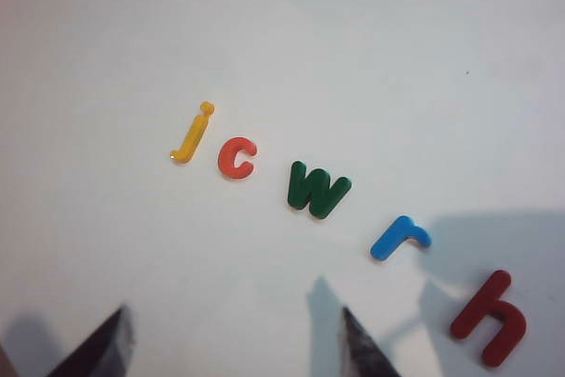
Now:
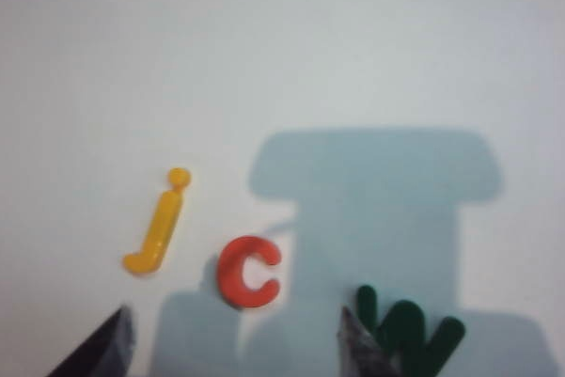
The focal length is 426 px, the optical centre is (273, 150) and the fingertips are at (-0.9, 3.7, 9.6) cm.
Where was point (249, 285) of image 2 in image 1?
[235, 165]
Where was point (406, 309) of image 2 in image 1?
[317, 173]
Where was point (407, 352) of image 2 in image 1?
[313, 197]
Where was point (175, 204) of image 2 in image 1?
[202, 122]
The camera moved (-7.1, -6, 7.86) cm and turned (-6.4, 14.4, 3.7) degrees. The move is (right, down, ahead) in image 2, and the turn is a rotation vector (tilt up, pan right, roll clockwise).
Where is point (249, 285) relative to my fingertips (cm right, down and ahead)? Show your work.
In image 1: (235, 165)
Lens distortion: small
With the camera's turn undone = (235, 165) rotated by (6.4, -14.4, -3.7) degrees = (121, 123)
Disparity in y = 123 − 285 = -162 px
Pixels from centre = 123 − 150 = -27 px
Depth = (focal length × move down − pixels from centre × move ahead) / disparity = (426 × (-6) − (-27) × 7.86) / (-162) = (-2556 − (-212.22)) / (-162) = -2343.78 / (-162) = 14.5 cm
Right of the camera = (x − centre x) × depth / focal length = (249 − 273) × 14.5 / 426 = -0.8 cm
Down from the camera = (y − centre y) × depth / focal length = (285 − 150) × 14.5 / 426 = 4.6 cm
Offset = (right, down, depth) − fingertips = (-0.8, 4.6, 14.5) − (-0.9, 3.7, 9.6) = (0.1, 0.9, 4.9) cm
Is that point where the fingertips would close? no
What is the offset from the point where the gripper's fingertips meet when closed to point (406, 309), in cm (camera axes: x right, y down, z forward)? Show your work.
In image 1: (317, 173)
Lens distortion: small
With the camera's turn undone = (317, 173) rotated by (6.4, -14.4, -3.7) degrees = (209, 126)
Disparity in x = 209 − 406 = -197 px
Pixels from centre = 209 − 273 = -64 px
Depth = (focal length × move right − pixels from centre × move ahead) / disparity = (426 × (-7.1) − (-64) × 7.86) / (-197) = (-3024.6 − (-503.04)) / (-197) = -2521.56 / (-197) = 12.8 cm
Right of the camera = (x − centre x) × depth / focal length = (406 − 273) × 12.8 / 426 = 4.0 cm
Down from the camera = (y − centre y) × depth / focal length = (309 − 150) × 12.8 / 426 = 4.8 cm
Offset = (right, down, depth) − fingertips = (4.0, 4.8, 12.8) − (-0.9, 3.7, 9.6) = (4.9, 1.1, 3.2) cm
Is that point where the fingertips would close? no
